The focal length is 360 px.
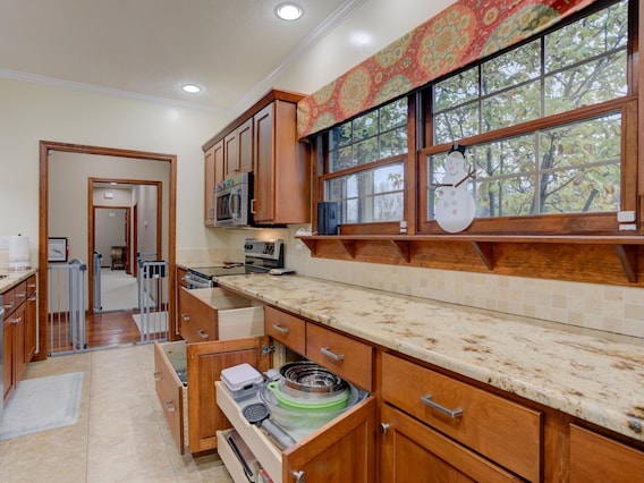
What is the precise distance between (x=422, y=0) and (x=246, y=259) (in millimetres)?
2534

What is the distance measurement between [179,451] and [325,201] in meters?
1.70

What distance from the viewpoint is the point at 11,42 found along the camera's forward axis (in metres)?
2.66

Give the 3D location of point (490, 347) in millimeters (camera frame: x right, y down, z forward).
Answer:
(448, 283, 990)

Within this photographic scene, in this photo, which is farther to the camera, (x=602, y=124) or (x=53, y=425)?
(x=53, y=425)

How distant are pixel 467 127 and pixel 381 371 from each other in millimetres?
1164

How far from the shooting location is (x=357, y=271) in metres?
2.18

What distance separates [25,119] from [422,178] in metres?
3.57

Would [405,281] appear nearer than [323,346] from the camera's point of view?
No

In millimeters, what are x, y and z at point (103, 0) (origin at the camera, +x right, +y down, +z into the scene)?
(-1344, -1481, 2193)

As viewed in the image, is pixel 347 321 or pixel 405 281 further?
pixel 405 281

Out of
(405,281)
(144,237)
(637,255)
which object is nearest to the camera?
(637,255)

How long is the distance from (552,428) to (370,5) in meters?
2.23

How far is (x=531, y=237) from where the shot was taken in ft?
4.00

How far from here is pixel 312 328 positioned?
4.74 feet

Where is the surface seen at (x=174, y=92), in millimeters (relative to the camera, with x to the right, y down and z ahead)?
(-1503, -1510, 3641)

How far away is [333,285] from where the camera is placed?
220cm

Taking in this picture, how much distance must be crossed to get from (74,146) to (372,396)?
12.1 ft

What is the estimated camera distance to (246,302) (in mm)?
2590

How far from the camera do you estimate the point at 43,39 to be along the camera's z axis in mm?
2615

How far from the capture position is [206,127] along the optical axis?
4.10 metres

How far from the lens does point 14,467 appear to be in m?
1.75

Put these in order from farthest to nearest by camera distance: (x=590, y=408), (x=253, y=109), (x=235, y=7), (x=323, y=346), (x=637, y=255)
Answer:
(x=253, y=109) → (x=235, y=7) → (x=323, y=346) → (x=637, y=255) → (x=590, y=408)
